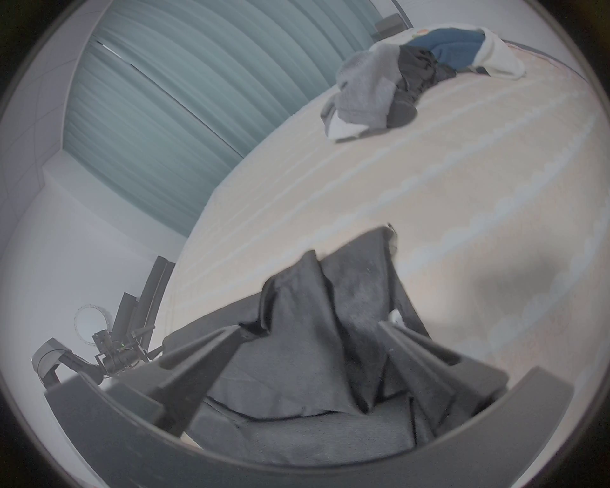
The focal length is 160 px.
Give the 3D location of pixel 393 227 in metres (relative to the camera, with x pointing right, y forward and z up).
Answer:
(0.085, 0.145, 0.016)

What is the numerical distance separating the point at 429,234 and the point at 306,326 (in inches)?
5.30

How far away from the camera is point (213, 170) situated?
147.4cm

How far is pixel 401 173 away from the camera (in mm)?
166

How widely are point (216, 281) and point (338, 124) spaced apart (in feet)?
1.319

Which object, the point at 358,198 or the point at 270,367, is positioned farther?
the point at 358,198

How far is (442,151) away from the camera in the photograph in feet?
0.459

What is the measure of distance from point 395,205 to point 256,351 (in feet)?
0.727

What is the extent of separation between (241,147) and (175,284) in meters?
1.263

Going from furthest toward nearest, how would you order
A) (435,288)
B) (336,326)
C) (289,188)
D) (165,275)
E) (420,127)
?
(165,275)
(289,188)
(420,127)
(336,326)
(435,288)

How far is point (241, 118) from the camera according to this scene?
1125 millimetres

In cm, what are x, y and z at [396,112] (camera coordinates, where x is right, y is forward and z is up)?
(13.9, 18.9, 20.0)

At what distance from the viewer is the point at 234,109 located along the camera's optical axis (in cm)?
105.9

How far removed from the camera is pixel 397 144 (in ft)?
0.628

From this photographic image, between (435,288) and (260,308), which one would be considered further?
(260,308)

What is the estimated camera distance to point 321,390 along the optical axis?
0.102m

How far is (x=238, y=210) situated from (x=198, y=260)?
0.241 m

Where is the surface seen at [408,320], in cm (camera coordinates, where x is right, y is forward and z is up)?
(7.4, 9.9, -5.4)

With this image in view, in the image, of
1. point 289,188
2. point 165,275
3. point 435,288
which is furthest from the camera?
point 165,275

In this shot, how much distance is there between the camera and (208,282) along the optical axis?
14.32 inches

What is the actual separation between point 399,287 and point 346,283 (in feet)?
0.147

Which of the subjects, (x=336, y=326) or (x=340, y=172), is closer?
(x=336, y=326)

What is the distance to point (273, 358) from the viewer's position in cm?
14.9
